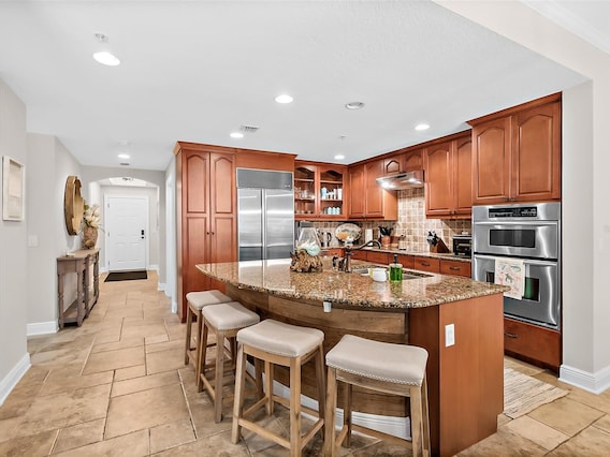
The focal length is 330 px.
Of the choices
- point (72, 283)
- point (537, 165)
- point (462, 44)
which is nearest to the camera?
point (462, 44)

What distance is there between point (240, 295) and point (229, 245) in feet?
6.35

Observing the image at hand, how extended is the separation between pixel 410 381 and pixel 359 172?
458 centimetres

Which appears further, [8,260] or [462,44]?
[8,260]

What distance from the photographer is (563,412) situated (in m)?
2.28

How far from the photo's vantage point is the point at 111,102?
2905 mm

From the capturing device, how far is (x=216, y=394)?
83.5 inches

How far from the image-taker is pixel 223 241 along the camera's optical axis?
459 centimetres

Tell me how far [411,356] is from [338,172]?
4638mm

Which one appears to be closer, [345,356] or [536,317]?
[345,356]

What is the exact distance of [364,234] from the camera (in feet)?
19.8

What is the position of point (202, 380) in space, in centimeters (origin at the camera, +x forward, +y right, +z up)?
(250, -79, -117)

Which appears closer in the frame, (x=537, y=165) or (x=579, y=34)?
(x=579, y=34)

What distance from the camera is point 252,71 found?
2.35m

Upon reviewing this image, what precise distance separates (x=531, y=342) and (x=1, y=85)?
15.9 ft

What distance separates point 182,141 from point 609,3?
414 cm

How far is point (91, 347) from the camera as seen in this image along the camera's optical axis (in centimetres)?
344

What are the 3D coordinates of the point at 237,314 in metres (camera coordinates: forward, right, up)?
(2.25, -0.47, -0.60)

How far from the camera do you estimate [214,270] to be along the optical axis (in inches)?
106

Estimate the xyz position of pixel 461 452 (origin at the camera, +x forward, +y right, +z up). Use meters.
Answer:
(1.86, 0.88, -1.26)

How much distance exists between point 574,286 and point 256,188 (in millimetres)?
3736

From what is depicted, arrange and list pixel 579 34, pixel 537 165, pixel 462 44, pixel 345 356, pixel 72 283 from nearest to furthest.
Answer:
pixel 345 356, pixel 462 44, pixel 579 34, pixel 537 165, pixel 72 283

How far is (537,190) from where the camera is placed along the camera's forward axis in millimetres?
2913
